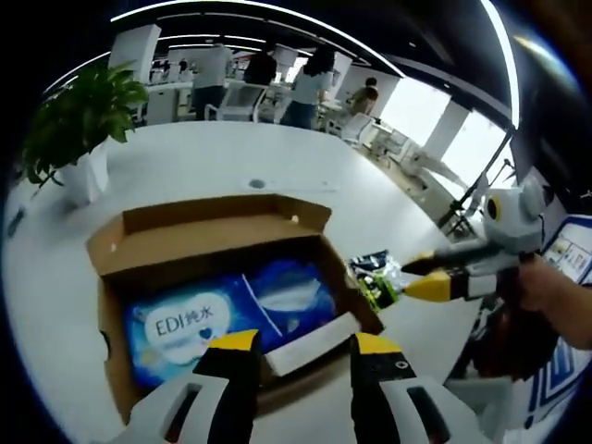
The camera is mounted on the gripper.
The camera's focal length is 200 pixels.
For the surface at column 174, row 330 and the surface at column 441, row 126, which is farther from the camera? The surface at column 441, row 126.
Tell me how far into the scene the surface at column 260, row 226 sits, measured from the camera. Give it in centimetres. About 29.8 cm.
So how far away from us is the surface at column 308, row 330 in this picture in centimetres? About 21.4 cm.
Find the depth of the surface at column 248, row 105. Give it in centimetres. About 167.0 cm.
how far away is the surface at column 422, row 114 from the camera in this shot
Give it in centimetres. About 341.4 cm.
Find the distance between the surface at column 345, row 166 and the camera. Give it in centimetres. About 74.5 cm.
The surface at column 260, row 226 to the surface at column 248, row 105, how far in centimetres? About 205.7 cm.
